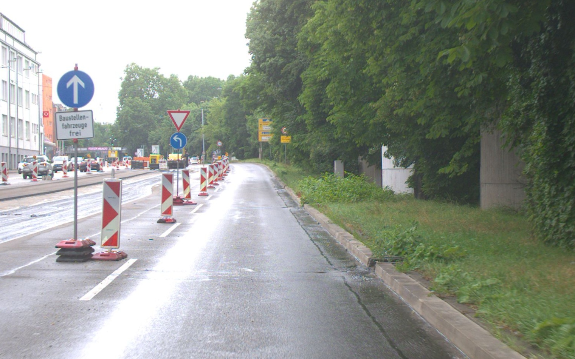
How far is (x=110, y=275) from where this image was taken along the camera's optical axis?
17.5 metres

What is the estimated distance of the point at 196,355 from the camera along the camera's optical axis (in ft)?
34.1

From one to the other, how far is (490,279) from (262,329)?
3471 mm

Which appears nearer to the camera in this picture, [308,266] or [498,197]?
[308,266]

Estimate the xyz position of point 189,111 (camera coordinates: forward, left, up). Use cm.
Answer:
(4538, 343, 237)

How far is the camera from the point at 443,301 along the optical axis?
44.1 ft

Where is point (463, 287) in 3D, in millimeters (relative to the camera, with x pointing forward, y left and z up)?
(13916, -1885, -1156)

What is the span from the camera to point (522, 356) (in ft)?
31.1

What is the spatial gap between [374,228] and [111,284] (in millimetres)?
10385

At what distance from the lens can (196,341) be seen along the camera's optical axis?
11.2 metres

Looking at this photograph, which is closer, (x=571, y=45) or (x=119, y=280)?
(x=119, y=280)

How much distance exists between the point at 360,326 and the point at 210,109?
33.5m

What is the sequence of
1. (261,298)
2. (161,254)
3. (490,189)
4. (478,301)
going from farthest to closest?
(490,189)
(161,254)
(261,298)
(478,301)

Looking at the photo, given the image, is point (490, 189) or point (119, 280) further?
point (490, 189)

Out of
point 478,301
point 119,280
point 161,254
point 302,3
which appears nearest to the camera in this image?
point 478,301

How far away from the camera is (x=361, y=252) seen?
22421mm

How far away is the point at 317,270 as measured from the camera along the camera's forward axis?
61.8ft

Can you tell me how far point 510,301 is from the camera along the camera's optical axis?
11.8 metres

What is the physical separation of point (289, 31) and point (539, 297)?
60129 mm

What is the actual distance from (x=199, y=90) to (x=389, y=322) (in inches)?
1306

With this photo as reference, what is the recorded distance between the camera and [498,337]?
1053 cm

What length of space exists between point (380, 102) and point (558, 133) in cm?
2385

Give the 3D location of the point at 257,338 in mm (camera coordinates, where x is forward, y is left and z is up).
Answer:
(11562, 266, -1412)
